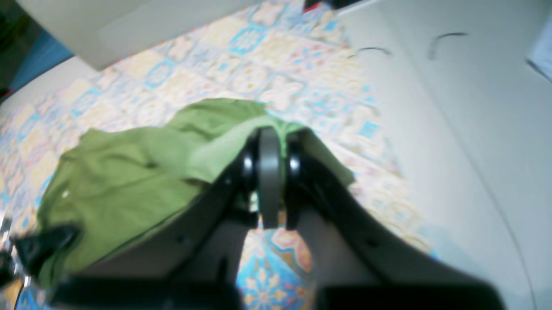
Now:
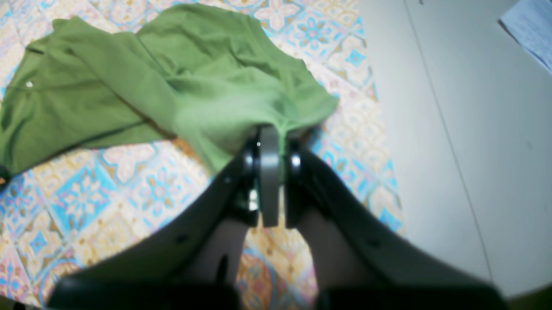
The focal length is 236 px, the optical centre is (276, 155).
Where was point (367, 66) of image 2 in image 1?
[383, 137]
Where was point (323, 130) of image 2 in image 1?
hidden
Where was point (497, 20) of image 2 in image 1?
[526, 60]
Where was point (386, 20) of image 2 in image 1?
[394, 82]
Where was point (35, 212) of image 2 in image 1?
out of view
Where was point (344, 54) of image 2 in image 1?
[356, 127]
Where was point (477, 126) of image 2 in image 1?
[536, 195]
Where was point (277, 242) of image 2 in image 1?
out of view
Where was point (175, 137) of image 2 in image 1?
hidden
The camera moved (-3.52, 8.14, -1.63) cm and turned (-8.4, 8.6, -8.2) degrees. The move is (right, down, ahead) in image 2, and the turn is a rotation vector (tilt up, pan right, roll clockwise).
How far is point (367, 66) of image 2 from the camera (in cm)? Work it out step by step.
In image 1: (383, 137)
Lens distortion: small
Without the rotation = (383, 137) rotated by (8.4, -8.6, 8.2) degrees = (348, 116)
Parallax in y = 116 − 66 = 50 px
Pixels from centre = 116 − 155 = -39 px
Depth = (focal length × move down − pixels from centre × move ahead) / parallax = (236 × 8.14 − (-39) × (-1.63)) / 50 = (1921.04 − 63.57) / 50 = 1857.47 / 50 = 37.1 cm
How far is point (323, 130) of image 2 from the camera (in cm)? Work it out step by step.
In image 1: hidden, so can't triangulate
Depth by eye ≈ 34.3 cm
